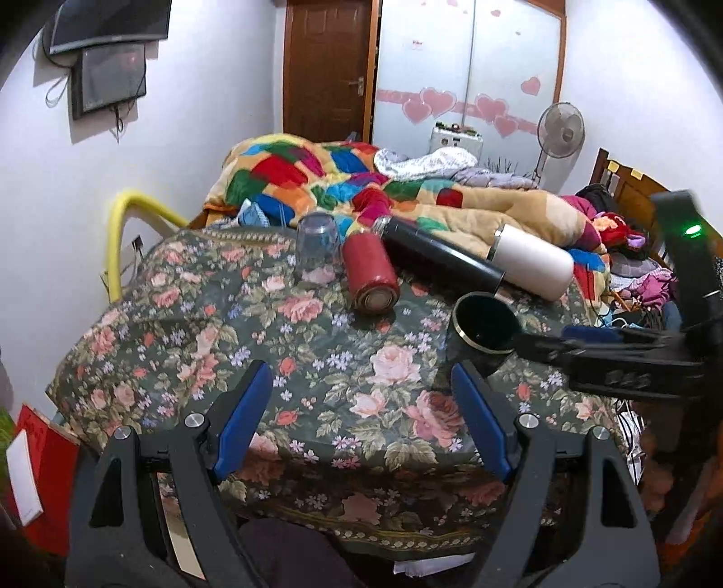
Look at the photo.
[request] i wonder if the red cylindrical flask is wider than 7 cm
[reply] No
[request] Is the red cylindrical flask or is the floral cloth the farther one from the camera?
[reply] red cylindrical flask
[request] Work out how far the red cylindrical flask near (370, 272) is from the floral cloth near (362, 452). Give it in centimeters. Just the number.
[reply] 19.8
